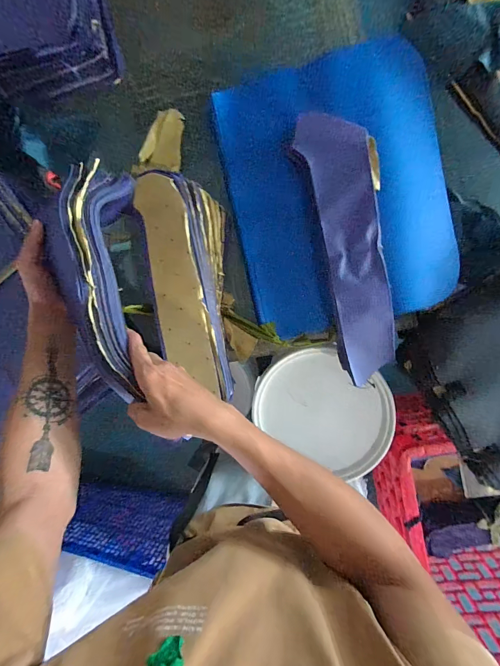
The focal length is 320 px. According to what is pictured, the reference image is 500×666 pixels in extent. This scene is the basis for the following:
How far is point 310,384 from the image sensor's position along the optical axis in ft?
2.367

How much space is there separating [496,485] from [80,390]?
0.763 meters

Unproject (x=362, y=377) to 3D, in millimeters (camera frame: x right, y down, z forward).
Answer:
(198, 78, 567)

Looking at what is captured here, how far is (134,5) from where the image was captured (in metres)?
0.629

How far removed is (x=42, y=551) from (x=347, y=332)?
1.618 ft

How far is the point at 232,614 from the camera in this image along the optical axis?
258mm

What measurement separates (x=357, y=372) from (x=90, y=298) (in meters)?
0.438

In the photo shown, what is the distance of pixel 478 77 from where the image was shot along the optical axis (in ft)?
1.922

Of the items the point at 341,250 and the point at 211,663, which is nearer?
the point at 211,663

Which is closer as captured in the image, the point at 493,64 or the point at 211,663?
the point at 211,663

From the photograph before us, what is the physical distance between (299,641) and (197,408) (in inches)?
8.27

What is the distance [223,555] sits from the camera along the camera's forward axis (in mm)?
341

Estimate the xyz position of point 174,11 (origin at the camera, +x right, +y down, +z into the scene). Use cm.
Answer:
(-15.2, -64.5, 64.2)

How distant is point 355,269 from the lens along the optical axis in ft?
1.790

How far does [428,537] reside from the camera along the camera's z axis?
121.4cm

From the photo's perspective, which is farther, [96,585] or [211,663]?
[96,585]

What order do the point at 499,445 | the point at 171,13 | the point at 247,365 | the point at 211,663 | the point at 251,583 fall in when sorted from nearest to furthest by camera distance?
the point at 211,663, the point at 251,583, the point at 499,445, the point at 171,13, the point at 247,365

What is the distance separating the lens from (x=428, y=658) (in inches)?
9.19

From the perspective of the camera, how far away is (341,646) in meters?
0.239

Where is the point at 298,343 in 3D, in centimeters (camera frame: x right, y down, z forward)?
(9.0, 2.0, 58.7)

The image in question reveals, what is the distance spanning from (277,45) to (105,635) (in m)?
0.925

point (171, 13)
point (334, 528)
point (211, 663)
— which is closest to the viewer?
point (211, 663)

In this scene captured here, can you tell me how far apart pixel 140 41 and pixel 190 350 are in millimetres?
651
